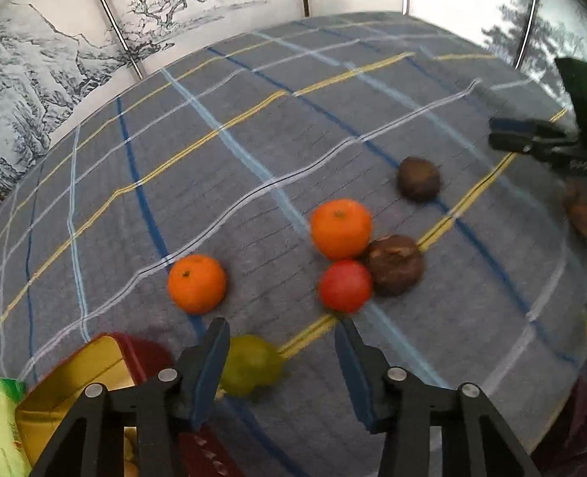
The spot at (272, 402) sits 135 mm from the camera.
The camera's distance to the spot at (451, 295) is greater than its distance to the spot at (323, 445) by 35 mm.
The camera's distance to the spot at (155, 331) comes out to 162 mm.
